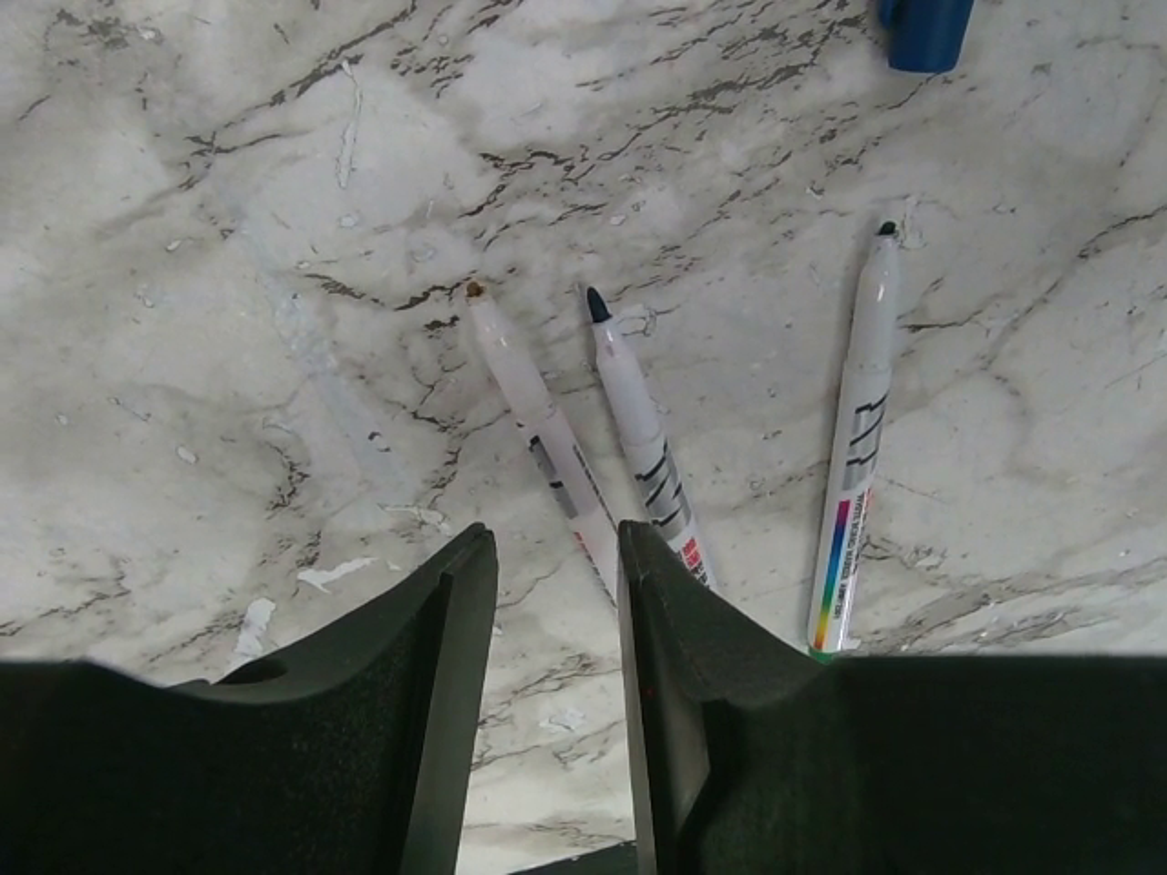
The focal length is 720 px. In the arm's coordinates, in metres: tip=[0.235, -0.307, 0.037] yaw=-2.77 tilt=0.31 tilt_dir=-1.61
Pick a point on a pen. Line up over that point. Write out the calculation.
Pen: at (865, 387)
Spot straight below the gripper: (546, 476)
Offset right in the picture ≈ 0.068 m
Offset up in the picture ≈ 0.024 m
Picture right, in the arm's axes = (cos(yaw), sin(yaw)) = (cos(-2.77), sin(-2.77)) = (-0.932, -0.363)
Picture up, in the arm's axes = (-sin(yaw), cos(yaw)) = (0.363, -0.932)
Move = offset right × picture right + offset up × picture up = 0.068 × (-0.932, -0.363) + 0.024 × (0.363, -0.932) = (-0.055, -0.047) m
New position = tip + move = (0.235, -0.307) + (-0.055, -0.047) = (0.180, -0.354) m
Length of the move = √((-0.055)² + (-0.047)²) = 0.072 m
Already lined up (within 0.02 m)? 0.072 ≥ 0.02, so no
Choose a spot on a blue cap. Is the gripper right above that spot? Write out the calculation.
Blue cap: at (925, 28)
Spot straight below the gripper: (546, 476)
Offset right in the picture ≈ 0.063 m
Offset up in the picture ≈ 0.090 m
Picture right, in the arm's axes = (cos(yaw), sin(yaw)) = (cos(-2.77), sin(-2.77)) = (-0.932, -0.363)
Picture up, in the arm's axes = (-sin(yaw), cos(yaw)) = (0.363, -0.932)
Move = offset right × picture right + offset up × picture up = 0.063 × (-0.932, -0.363) + 0.090 × (0.363, -0.932) = (-0.026, -0.107) m
New position = tip + move = (0.235, -0.307) + (-0.026, -0.107) = (0.209, -0.414) m
Length of the move = √((-0.026)² + (-0.107)²) = 0.110 m
Lined up (within 0.02 m)? 0.110 ≥ 0.02, so no
